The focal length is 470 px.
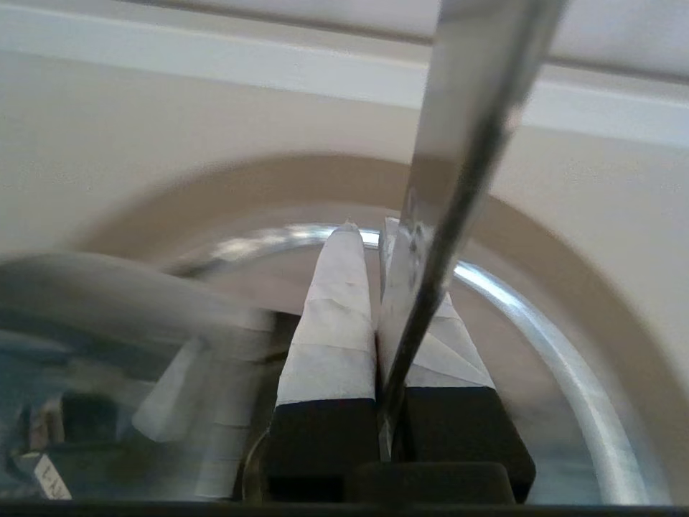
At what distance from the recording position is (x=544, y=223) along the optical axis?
0.233 meters

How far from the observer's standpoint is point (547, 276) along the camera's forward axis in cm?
22.2

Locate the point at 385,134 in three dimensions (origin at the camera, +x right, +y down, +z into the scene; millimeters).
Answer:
(22, -65, 247)

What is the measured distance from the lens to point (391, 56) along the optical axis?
0.781ft

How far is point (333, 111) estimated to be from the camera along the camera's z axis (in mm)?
251

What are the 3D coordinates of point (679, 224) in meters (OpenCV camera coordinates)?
(0.168, -0.017, 0.238)

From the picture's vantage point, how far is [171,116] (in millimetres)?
243

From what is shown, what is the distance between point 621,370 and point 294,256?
0.510 ft

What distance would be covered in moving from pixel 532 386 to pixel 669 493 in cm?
6.6

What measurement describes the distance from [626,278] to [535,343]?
6.0 centimetres

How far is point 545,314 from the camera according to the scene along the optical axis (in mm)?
215

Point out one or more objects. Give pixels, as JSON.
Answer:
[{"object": "lid", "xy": [34, 301]}, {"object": "bronze-brown ring", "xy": [572, 263]}]

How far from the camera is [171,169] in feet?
0.758

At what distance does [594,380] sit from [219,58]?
0.239 meters

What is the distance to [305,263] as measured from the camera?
0.710 feet
